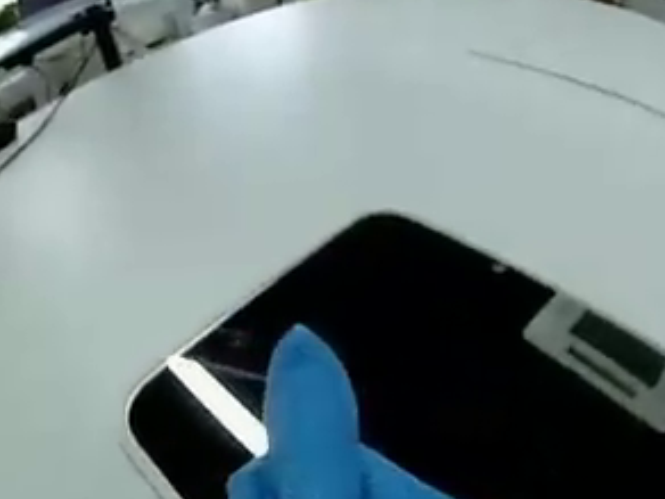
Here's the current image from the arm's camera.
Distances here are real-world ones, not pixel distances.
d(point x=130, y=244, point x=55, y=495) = 15.0 centimetres.
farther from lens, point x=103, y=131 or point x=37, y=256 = Point x=103, y=131.
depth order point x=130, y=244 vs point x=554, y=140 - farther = Point x=554, y=140.
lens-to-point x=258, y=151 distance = 32.4 centimetres.
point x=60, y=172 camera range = 37.3 centimetres.
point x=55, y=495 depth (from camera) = 14.1 centimetres.
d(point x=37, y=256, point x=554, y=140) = 34.9 centimetres.
